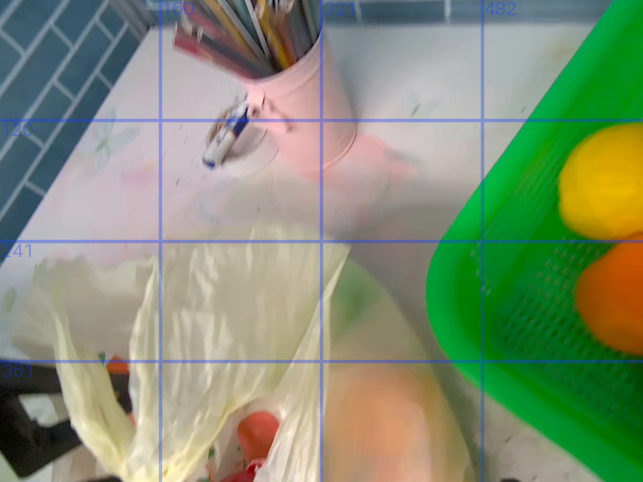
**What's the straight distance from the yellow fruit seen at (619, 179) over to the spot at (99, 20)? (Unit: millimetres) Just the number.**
797

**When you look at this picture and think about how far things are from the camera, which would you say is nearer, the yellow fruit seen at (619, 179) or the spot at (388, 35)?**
yellow fruit seen at (619, 179)

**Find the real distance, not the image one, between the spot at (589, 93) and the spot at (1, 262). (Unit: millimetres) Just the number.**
798

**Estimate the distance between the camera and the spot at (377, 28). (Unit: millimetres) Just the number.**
502

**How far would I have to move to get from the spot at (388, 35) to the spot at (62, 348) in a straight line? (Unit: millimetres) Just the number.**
481

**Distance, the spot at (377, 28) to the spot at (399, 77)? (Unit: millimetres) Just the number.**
93

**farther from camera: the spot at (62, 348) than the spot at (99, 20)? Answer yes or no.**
no

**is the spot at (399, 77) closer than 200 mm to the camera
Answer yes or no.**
no

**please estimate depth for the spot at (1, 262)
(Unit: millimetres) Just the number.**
623

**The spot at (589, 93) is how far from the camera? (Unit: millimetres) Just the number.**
259

